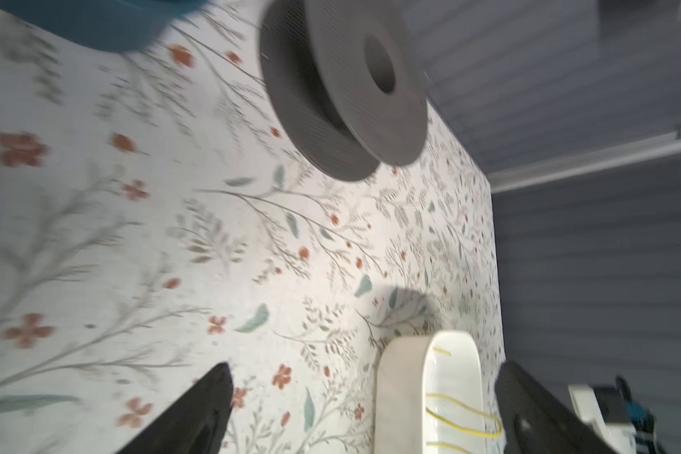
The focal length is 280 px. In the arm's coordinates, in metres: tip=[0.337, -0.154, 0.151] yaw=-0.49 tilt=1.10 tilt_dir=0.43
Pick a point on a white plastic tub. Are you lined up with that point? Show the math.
White plastic tub: pixel (445, 355)
Going straight down, the gripper lands at: (194, 352)
Error right in the image ~ 0.317 m
Error up in the image ~ -0.028 m
Image right, in the arm's axes = (cos(yaw), sin(yaw)) = (cos(-0.49), sin(-0.49)) = (0.882, -0.471)
Image up, in the arm's axes = (-sin(yaw), cos(yaw)) = (0.471, 0.882)
Move = error right * image right + error up * image up = 0.317 * (0.882, -0.471) + (-0.028) * (0.471, 0.882) = (0.266, -0.174) m
Goal = tip + move = (0.337, -0.154) + (0.266, -0.174) = (0.603, -0.328) m
Distance to move = sqrt(0.266**2 + (-0.174)**2) = 0.318 m
Lined up (within 0.02 m)? 0.318 >= 0.02, so no
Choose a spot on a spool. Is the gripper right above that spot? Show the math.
Spool: pixel (340, 66)
Going straight down, the gripper lands at: (194, 352)
Error right in the image ~ 0.047 m
Error up in the image ~ 0.202 m
Image right, in the arm's axes = (cos(yaw), sin(yaw)) = (cos(-0.49), sin(-0.49)) = (0.882, -0.471)
Image up, in the arm's axes = (-sin(yaw), cos(yaw)) = (0.471, 0.882)
Move = error right * image right + error up * image up = 0.047 * (0.882, -0.471) + 0.202 * (0.471, 0.882) = (0.137, 0.156) m
Goal = tip + move = (0.337, -0.154) + (0.137, 0.156) = (0.474, 0.002) m
Distance to move = sqrt(0.137**2 + 0.156**2) = 0.208 m
Lined up (within 0.02 m)? 0.208 >= 0.02, so no
